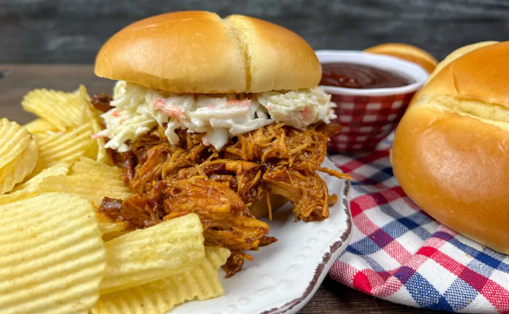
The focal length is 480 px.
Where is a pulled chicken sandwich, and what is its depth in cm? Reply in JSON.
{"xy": [214, 125], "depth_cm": 21.6}
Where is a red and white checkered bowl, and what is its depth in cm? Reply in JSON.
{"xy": [369, 102], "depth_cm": 27.9}
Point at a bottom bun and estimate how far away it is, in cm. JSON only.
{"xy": [264, 208], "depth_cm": 23.5}
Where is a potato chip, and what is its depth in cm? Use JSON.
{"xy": [168, 289], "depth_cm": 18.5}
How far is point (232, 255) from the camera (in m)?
0.202
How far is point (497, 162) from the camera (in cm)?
21.2
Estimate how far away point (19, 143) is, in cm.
23.6
